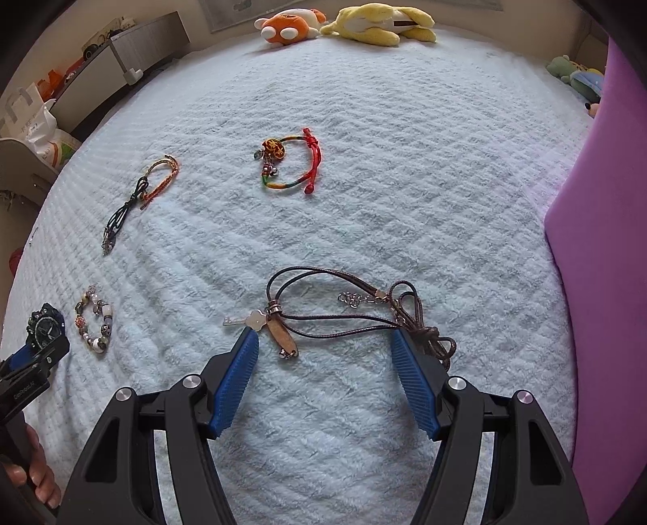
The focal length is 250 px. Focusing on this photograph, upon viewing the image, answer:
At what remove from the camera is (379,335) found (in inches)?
4.67

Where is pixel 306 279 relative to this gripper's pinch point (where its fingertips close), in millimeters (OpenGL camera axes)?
(-11, 34, -5)

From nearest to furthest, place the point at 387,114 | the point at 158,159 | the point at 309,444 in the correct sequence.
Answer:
the point at 309,444, the point at 387,114, the point at 158,159

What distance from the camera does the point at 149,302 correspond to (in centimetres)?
14.0

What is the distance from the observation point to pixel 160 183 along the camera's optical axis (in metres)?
0.195

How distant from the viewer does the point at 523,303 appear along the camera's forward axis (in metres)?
0.114

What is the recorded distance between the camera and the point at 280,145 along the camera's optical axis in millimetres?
181

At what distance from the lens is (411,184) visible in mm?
156

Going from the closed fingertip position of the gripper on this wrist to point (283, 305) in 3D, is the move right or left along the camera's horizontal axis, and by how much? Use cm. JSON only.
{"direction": "left", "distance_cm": 2.3}

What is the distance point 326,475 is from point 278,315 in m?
0.087

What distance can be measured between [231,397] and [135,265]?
15.2 cm

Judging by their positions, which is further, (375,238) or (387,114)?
(387,114)

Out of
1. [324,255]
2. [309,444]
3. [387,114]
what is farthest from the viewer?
[387,114]

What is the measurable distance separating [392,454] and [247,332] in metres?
0.093

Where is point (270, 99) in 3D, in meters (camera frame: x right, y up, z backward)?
(-0.064, 0.209, -0.235)

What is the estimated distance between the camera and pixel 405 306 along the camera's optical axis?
0.122 metres

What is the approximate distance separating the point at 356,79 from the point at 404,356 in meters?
0.315

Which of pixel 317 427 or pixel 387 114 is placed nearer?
pixel 317 427

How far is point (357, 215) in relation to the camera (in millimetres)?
149

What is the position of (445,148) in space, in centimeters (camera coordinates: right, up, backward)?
(10.0, 10.6, -17.0)

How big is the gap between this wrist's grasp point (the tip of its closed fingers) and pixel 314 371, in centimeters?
1.9

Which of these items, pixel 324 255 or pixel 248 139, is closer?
pixel 324 255

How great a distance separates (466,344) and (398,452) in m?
0.064

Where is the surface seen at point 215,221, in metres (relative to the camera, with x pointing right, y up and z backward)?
(-0.077, 0.038, -0.161)

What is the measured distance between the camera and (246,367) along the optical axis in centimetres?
10.0

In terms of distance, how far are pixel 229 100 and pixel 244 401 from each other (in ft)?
1.138

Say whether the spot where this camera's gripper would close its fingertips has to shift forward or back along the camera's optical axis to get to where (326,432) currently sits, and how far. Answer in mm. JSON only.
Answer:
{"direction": "back", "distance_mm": 28}
